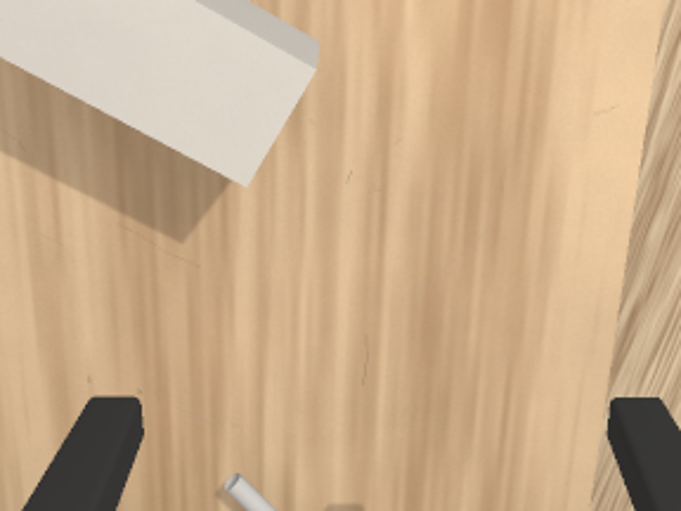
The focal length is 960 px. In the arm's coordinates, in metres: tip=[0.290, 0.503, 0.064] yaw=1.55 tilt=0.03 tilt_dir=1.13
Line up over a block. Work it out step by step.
Block: at (112, 20)
Going straight down, the gripper lands at: (367, 246)
Error right in the image ≈ -0.051 m
Error up in the image ≈ 0.061 m
Image right, in the arm's axes = (cos(yaw), sin(yaw)) = (cos(1.55), sin(1.55)) = (0.021, 1.000)
Image up, in the arm's axes = (-sin(yaw), cos(yaw)) = (-1.000, 0.021)
Move = error right × image right + error up × image up = -0.051 × (0.021, 1.000) + 0.061 × (-1.000, 0.021) = (-0.062, -0.050) m
Target = tip + move = (0.290, 0.503) + (-0.062, -0.050) = (0.228, 0.453) m
Length of the move = √((-0.062)² + (-0.050)²) = 0.080 m
Lined up to begin with (within 0.02 m)? 0.080 ≥ 0.02, so no
